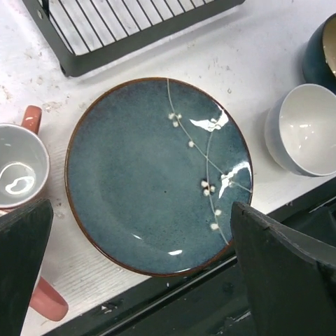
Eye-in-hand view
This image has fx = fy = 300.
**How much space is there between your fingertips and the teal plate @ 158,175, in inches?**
7.5 in.

